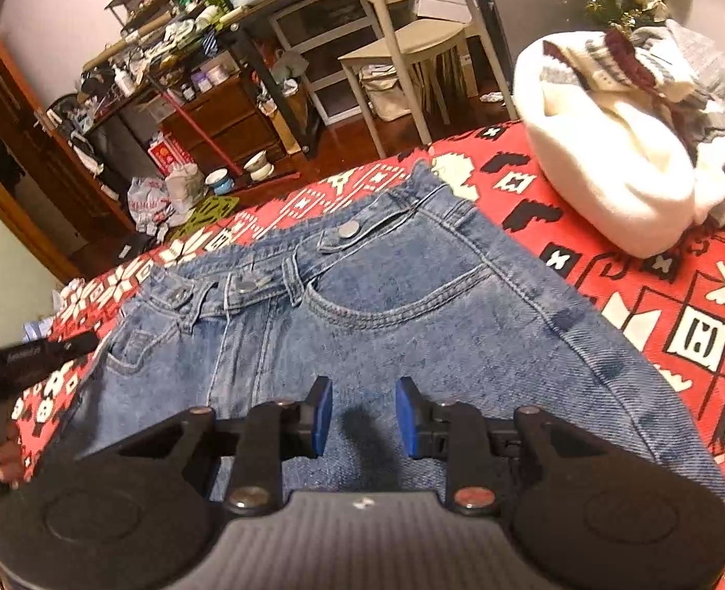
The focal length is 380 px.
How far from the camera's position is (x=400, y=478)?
0.157 meters

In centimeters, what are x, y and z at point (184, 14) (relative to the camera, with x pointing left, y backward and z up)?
(88.0, -136.3, 138.3)

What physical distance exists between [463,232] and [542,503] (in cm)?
20.4

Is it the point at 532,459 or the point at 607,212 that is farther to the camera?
the point at 607,212

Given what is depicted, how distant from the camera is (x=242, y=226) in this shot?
1.297 feet

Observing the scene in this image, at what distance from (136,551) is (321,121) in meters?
2.019

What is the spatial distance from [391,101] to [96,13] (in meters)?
1.838

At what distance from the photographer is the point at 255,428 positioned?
0.080 m

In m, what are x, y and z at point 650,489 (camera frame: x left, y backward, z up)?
(-0.050, -0.046, -0.034)

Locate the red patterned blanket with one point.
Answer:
(697, 335)

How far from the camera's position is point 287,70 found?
1541 mm

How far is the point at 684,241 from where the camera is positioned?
0.172 m

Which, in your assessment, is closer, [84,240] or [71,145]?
[71,145]

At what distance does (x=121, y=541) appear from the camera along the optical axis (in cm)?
3.8

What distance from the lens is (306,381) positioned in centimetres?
21.1

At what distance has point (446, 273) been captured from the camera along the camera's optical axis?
0.224m

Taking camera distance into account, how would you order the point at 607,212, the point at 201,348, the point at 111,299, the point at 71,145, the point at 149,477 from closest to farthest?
the point at 149,477
the point at 607,212
the point at 201,348
the point at 111,299
the point at 71,145

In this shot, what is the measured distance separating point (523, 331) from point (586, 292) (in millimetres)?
48
